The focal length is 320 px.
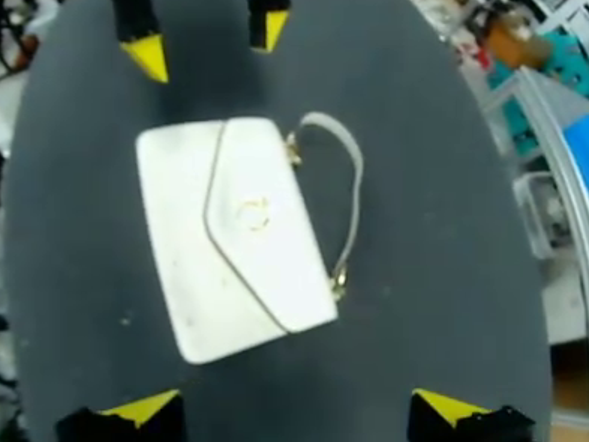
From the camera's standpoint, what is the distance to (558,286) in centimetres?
89.7

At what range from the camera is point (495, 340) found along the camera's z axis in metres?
0.327

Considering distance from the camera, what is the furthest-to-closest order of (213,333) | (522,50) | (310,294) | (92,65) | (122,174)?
(522,50) → (92,65) → (122,174) → (310,294) → (213,333)

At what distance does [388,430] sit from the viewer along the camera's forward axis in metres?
0.267

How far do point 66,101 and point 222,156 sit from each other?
26.0 cm

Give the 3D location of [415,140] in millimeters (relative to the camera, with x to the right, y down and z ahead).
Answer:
(158, -112, 391)

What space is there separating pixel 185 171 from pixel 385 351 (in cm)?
25.6

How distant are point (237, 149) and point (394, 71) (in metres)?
0.309

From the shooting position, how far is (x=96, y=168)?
0.965 ft

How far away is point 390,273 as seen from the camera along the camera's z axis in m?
0.322

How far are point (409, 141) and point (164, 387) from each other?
0.397 metres

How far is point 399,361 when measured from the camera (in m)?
0.294

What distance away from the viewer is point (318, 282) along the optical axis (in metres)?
0.248

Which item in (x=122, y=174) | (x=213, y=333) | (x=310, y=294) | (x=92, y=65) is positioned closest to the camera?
(x=213, y=333)

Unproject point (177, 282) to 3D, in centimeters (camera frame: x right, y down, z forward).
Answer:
(-8.7, 4.3, 22.2)

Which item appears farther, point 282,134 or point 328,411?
point 282,134

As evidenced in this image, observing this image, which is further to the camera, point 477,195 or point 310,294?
point 477,195

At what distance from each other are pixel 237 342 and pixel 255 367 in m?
0.064

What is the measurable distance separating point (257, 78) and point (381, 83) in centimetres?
17.4

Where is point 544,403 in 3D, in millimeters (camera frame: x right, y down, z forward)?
(396, 260, 317)

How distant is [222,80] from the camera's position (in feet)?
1.178

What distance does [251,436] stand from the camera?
242 mm

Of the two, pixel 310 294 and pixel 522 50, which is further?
pixel 522 50
